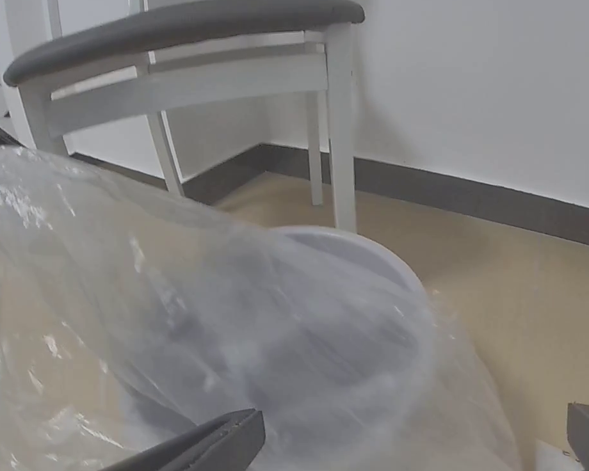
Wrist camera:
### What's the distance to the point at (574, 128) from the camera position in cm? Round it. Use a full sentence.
As far as I can tell, the point at (574, 128) is 47 centimetres from the camera.

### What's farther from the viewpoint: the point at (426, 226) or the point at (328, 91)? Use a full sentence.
Between the point at (426, 226) and the point at (328, 91), the greater distance from the camera belongs to the point at (426, 226).

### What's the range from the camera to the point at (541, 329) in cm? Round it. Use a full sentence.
The point at (541, 329) appears at a camera distance of 41 centimetres.

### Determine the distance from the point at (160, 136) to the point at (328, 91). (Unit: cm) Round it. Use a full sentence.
Measured in 3D, the distance from the point at (160, 136) to the point at (328, 91) is 49 centimetres.

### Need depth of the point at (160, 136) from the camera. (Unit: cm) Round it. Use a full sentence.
The distance from the camera to the point at (160, 136) comes out to 71 centimetres.

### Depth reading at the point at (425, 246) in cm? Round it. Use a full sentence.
The estimated depth of the point at (425, 246) from the camera is 64 centimetres.

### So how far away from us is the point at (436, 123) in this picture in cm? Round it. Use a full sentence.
The camera sees the point at (436, 123) at a depth of 65 centimetres.

